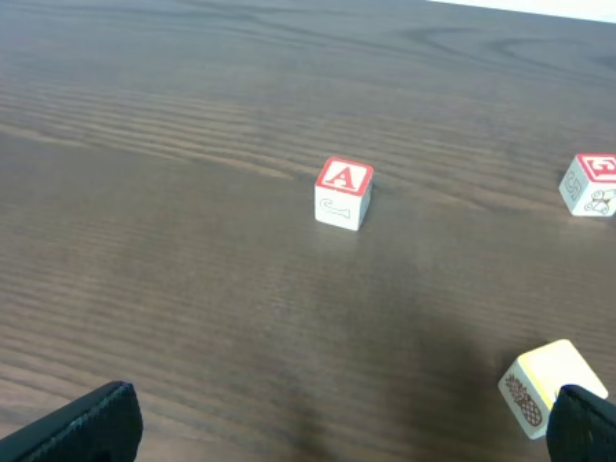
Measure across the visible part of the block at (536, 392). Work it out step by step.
Actual size ~ 4.1 cm
Opposite edges: (510, 408), (585, 363)
Size in pixels = sqrt((585 - 510)**2 + (408 - 363)**2) = 87 px
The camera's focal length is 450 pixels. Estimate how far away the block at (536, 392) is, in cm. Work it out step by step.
Depth = focal length * actual size / size in pixels = 450 * 4.1 / 87 = 21.2 cm
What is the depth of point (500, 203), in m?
0.311
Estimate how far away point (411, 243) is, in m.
0.284
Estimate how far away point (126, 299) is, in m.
0.249
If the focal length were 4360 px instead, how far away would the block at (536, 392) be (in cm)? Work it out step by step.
Depth = focal length * actual size / size in pixels = 4360 * 4.1 / 87 = 205.5 cm
